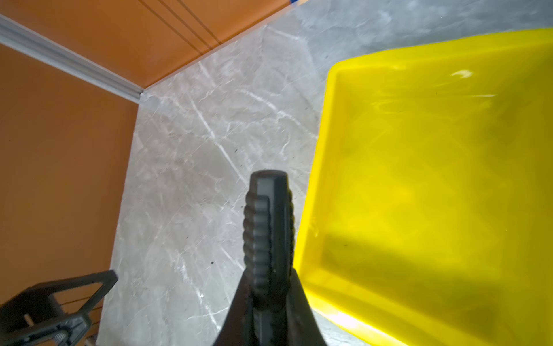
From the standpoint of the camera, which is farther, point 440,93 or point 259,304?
point 440,93

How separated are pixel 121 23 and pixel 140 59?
0.115m

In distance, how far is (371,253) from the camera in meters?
0.227

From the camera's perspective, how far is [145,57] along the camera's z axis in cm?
57.5

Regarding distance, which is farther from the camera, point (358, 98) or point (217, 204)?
point (217, 204)

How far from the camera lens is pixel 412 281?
0.668 feet

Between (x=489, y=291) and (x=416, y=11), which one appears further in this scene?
(x=416, y=11)

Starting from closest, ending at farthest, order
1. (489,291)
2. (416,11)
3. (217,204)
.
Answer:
(489,291) < (416,11) < (217,204)

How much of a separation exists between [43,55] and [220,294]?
76.7cm

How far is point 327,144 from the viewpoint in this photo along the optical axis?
21.9cm

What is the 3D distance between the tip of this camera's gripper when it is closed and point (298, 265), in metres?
0.120

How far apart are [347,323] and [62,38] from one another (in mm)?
865

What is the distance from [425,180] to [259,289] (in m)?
0.228

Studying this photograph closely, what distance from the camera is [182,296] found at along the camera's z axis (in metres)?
0.385

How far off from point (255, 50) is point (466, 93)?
354mm

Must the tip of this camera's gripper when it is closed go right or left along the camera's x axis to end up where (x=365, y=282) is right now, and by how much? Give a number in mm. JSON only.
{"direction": "right", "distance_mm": 109}

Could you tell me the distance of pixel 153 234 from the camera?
0.481 meters

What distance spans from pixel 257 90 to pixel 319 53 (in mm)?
128

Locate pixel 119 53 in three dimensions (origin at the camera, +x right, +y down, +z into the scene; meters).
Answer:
(-0.445, -0.319, 0.566)

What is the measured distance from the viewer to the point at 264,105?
14.38 inches

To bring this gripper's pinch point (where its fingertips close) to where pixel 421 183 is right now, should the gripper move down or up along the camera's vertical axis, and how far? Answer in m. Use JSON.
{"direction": "up", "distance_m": 0.037}

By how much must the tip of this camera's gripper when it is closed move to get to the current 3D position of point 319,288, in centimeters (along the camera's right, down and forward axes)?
(4.8, 6.2, 10.3)

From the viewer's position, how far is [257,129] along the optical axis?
0.364 metres

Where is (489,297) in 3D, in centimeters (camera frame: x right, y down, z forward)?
(19.6, 10.6, 17.4)

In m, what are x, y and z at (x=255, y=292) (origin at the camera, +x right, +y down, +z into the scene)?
(-0.006, 0.039, 0.067)

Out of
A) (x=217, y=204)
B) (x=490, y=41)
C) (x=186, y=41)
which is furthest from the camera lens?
(x=186, y=41)

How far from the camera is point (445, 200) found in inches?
7.91
